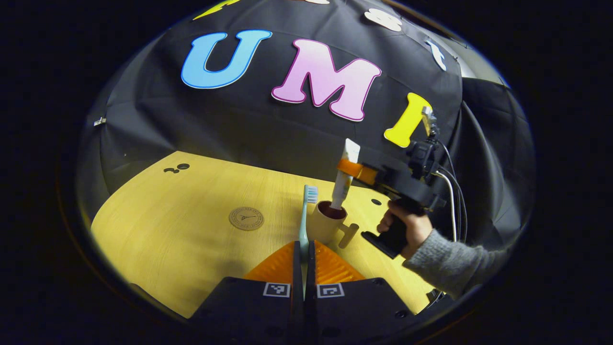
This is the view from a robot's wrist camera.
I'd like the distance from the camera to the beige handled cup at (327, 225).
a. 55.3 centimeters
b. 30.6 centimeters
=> b
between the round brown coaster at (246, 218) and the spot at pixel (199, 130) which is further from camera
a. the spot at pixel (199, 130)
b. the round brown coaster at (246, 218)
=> a
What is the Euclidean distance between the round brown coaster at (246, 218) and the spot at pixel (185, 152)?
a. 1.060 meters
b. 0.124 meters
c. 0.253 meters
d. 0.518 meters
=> d
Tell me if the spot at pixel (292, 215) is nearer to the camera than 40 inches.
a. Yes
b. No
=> a
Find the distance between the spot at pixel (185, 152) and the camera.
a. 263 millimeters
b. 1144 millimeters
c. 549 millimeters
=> c
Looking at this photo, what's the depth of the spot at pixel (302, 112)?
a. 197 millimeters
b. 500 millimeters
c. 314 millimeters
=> b
